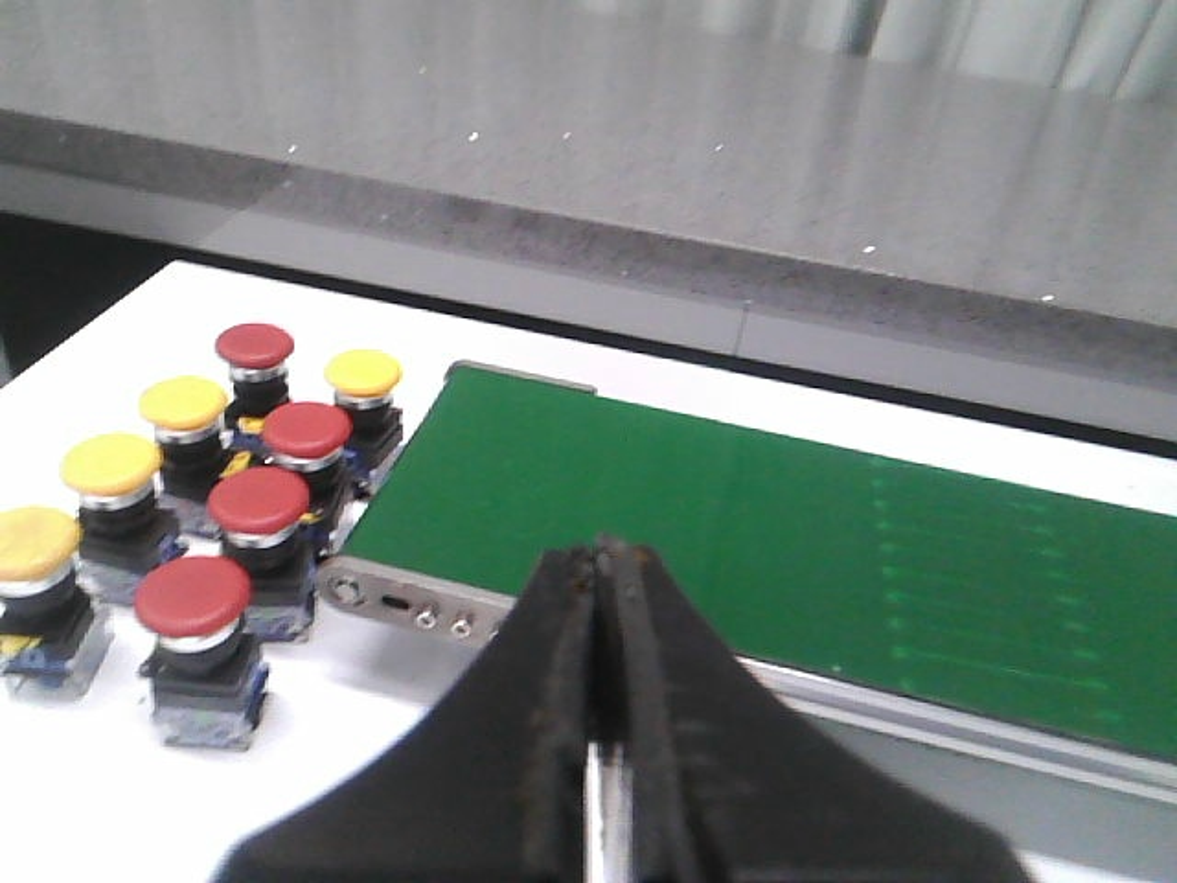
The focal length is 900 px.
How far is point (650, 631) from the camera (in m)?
0.094
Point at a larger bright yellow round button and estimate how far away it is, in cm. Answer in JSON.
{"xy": [39, 534], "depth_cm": 33.8}
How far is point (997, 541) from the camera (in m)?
0.407
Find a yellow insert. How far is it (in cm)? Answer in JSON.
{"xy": [357, 372], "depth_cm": 44.6}
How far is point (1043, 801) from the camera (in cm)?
38.0
